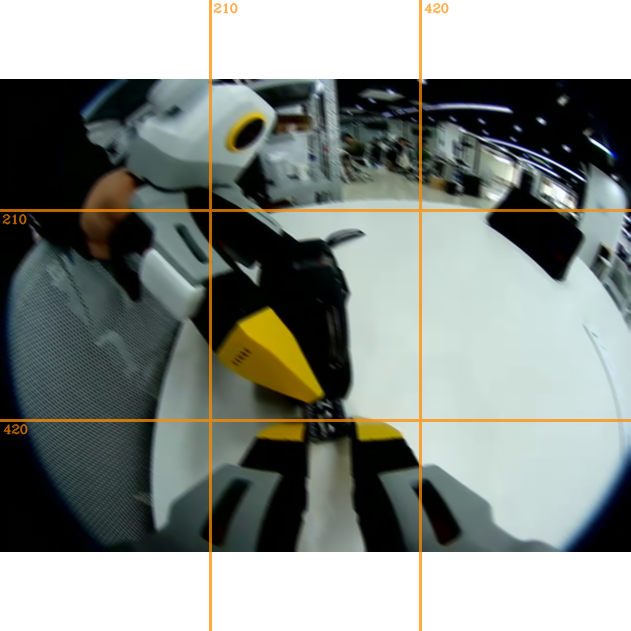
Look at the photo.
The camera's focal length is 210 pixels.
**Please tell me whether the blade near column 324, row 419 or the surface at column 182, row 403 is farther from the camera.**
the surface at column 182, row 403

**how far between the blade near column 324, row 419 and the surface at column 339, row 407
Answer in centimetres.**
~1.2 cm

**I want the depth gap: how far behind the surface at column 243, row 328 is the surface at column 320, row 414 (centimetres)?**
~3.7 cm

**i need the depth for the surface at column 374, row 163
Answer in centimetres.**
~365.3 cm

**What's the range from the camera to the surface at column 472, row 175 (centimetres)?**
~273.8 cm

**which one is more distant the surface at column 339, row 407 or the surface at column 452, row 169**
the surface at column 452, row 169

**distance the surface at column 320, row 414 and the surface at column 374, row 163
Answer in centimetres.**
~520.9 cm

